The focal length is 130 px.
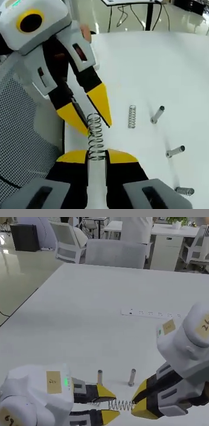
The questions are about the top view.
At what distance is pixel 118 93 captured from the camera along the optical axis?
326 millimetres

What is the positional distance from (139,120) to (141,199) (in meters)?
0.245

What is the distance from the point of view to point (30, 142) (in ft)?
0.730

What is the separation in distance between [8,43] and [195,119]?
39.8 centimetres

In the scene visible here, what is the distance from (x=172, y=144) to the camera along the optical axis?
0.816 feet

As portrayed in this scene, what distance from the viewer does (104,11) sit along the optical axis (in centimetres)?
259.7

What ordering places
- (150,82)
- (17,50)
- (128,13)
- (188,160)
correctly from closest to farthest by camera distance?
(17,50)
(188,160)
(150,82)
(128,13)

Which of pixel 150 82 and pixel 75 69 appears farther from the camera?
pixel 150 82

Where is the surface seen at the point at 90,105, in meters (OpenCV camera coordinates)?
(-0.034, 0.004, 0.311)

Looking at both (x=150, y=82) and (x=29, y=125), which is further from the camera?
(x=150, y=82)

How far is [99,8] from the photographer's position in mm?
2766

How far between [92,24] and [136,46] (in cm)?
229.0

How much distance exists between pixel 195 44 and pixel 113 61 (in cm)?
45.3

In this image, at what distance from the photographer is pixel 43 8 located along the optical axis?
8.0cm

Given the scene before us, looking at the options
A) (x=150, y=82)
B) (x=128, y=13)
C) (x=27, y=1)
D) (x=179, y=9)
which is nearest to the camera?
(x=27, y=1)

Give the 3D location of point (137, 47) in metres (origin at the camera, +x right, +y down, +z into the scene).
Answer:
(0.128, -0.207, 0.429)

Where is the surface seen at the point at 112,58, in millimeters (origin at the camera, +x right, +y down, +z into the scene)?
(29, -150, 400)

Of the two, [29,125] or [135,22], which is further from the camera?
[135,22]

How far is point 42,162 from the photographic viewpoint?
23.7cm

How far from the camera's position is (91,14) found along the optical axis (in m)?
2.540

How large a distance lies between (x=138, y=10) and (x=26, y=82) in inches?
140.01

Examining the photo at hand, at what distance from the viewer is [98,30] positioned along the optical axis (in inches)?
81.18

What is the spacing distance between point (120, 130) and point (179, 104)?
0.566 feet
